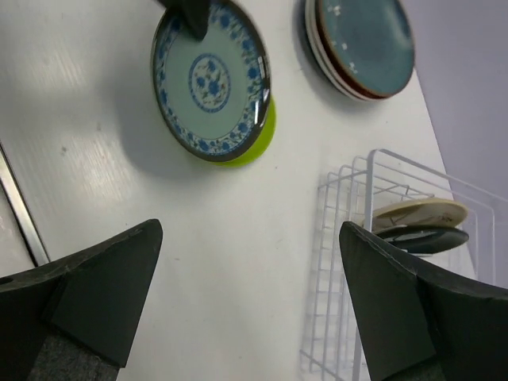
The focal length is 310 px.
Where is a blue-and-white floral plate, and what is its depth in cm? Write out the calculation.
Position in the image: (212, 81)
Opposite edges: (156, 92), (268, 72)
Size in pixels = √((268 − 156)² + (92 − 72)²) = 114 px
Physical size ≈ 11.3 cm
Distance from the camera = focal length × physical size / size in pixels = 310 × 11.3 / 114 = 30.7 cm
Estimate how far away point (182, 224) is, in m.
0.358
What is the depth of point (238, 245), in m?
0.391
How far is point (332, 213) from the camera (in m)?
0.476
